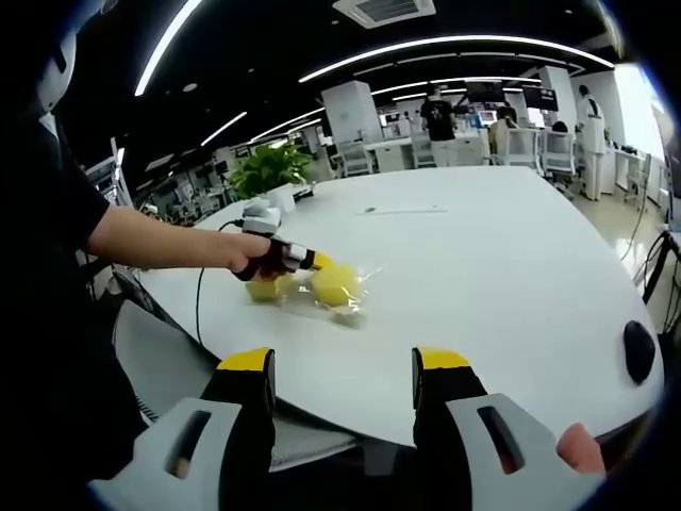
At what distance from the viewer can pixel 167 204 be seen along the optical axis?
4432 mm

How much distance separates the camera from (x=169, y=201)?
4467 mm

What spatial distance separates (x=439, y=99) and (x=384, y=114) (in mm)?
3649

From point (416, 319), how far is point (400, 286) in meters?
0.081

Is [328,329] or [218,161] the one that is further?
[218,161]

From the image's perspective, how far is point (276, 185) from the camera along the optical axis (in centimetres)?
89.3

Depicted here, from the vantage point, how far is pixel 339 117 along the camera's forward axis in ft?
16.207

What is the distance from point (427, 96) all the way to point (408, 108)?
11.518ft

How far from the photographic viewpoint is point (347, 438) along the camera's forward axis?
173 millimetres

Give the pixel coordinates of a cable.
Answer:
(197, 308)

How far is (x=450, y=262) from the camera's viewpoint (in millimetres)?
379

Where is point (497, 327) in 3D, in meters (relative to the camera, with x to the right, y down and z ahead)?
(0.203, 0.099, 0.232)

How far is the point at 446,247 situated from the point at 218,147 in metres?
6.393

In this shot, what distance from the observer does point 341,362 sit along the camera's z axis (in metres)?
0.267

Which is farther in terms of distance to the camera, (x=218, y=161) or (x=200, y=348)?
(x=218, y=161)

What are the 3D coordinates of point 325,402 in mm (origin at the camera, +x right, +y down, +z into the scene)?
(-20, 176, 219)

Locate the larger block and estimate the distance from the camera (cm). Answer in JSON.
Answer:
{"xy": [338, 283], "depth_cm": 36.1}

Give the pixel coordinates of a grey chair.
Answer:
(160,351)

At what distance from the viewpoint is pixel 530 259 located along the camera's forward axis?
0.307 meters

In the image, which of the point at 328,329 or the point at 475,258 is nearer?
the point at 328,329

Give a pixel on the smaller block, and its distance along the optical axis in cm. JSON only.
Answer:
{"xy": [266, 287], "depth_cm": 42.8}

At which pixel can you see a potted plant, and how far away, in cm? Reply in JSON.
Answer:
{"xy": [268, 165], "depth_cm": 83.9}
